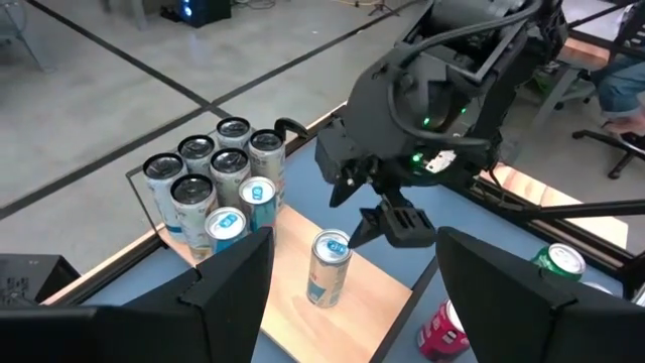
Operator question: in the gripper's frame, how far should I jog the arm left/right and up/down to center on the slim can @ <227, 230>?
138 millimetres left and 145 millimetres down

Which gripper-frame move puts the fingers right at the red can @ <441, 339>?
151 millimetres right, 300 millimetres down and 254 millimetres forward

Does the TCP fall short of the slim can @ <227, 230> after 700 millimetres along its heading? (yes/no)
No

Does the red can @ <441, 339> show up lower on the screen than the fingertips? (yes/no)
Yes

